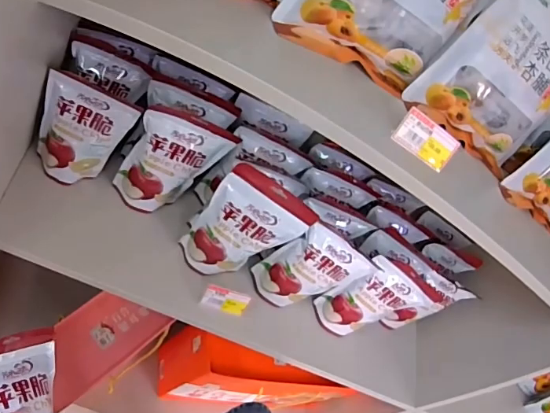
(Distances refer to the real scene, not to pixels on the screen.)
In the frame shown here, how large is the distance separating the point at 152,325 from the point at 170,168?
0.964 ft

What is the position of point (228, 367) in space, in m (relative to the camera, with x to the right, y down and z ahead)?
(-0.074, 0.266, 0.768)

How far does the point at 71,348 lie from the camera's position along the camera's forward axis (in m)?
0.654

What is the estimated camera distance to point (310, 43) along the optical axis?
1.616 feet

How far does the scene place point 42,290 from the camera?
78.1 centimetres

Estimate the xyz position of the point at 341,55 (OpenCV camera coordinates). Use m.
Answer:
(0.077, -0.165, 0.507)

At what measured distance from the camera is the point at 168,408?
0.916 m

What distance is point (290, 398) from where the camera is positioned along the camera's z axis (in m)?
0.936

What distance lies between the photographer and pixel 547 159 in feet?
1.923

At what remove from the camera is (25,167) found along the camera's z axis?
2.005ft

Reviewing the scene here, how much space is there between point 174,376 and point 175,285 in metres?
0.305

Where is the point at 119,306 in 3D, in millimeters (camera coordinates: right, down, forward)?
(-254, 161, 748)

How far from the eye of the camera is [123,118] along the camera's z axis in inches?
22.31

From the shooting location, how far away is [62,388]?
60.6 cm
